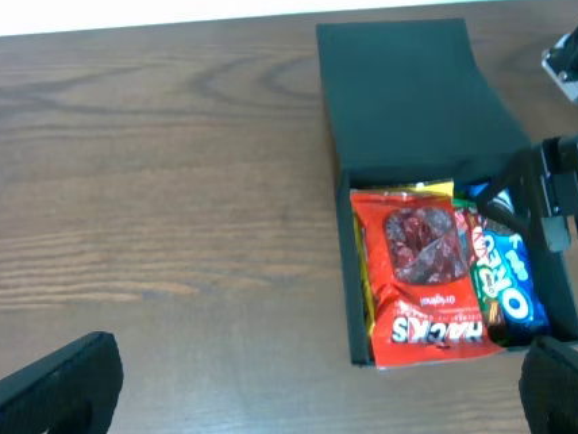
The remaining forward travel before the fingers are even with the box at (424, 127) is 37.7 centimeters.
The distance separating the Oreo packet at (511, 307) from the fingertips is 38.6 centimeters.
I need to move sideways to line up with the box at (424, 127), and the move is 11.1 centimeters to the right.
